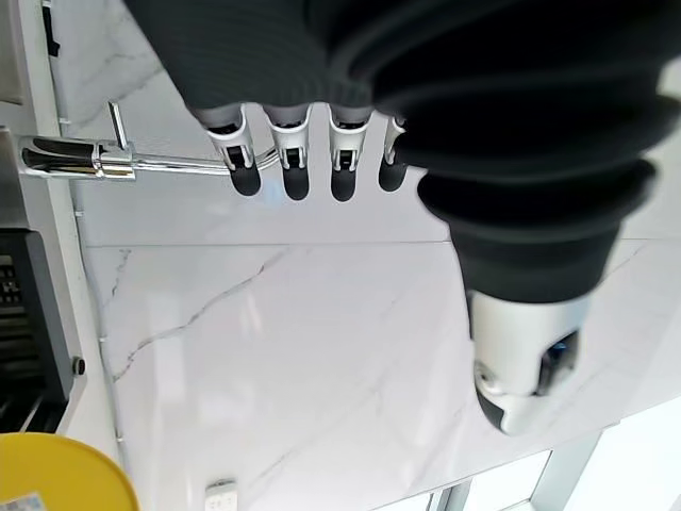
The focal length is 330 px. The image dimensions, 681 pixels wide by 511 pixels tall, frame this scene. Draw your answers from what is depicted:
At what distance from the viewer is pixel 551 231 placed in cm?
6.9

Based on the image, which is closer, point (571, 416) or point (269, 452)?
point (269, 452)

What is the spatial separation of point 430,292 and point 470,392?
0.390m

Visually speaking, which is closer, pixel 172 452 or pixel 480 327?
pixel 480 327

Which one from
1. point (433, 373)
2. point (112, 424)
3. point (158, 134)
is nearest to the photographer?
point (158, 134)

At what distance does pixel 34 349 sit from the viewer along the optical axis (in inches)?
13.73

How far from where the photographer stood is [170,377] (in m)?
0.595

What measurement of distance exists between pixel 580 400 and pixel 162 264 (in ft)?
4.551

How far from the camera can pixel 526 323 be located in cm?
9.6

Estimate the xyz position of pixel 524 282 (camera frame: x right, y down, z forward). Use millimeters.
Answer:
(47, 2, 86)

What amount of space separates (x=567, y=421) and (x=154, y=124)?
58.65 inches

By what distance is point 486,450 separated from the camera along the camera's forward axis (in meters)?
1.086

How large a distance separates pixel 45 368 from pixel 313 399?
1.601 feet

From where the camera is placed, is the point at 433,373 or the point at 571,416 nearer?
the point at 433,373

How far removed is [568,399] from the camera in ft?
3.735

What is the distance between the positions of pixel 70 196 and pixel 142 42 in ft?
0.721

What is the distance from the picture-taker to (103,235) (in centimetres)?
47.6

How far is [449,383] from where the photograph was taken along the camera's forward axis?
35.08 inches

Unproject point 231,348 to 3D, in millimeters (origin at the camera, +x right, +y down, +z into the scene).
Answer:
(-208, 136, 618)

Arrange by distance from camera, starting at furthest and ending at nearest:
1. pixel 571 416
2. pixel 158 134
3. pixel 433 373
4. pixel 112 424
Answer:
pixel 571 416 → pixel 433 373 → pixel 112 424 → pixel 158 134

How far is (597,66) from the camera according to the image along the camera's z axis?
50 mm

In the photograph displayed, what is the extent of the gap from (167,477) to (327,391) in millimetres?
356

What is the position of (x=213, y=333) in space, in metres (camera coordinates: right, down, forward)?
(-0.232, 0.104, 0.594)
